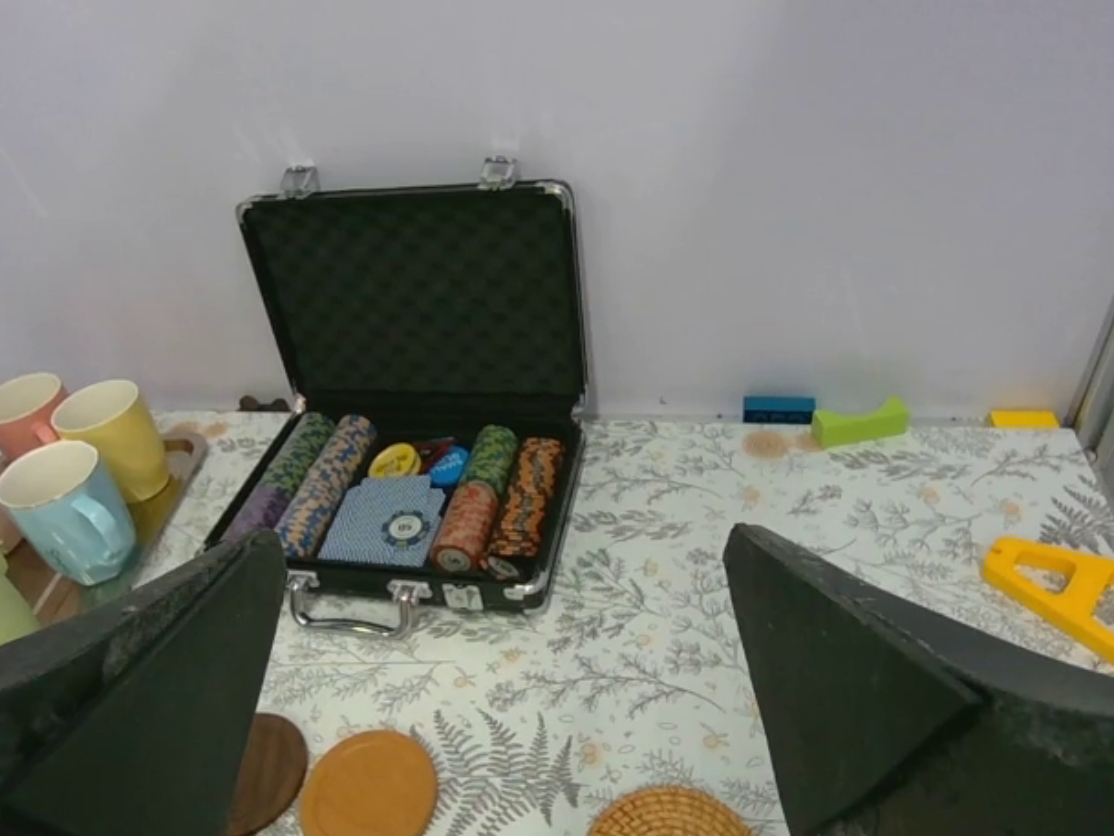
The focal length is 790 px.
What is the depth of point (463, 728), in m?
0.540
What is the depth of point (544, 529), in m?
0.626
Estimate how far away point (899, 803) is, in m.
0.085
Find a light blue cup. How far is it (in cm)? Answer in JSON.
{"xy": [57, 493], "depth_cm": 66.1}
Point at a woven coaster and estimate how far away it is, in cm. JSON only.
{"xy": [664, 833], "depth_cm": 46.3}
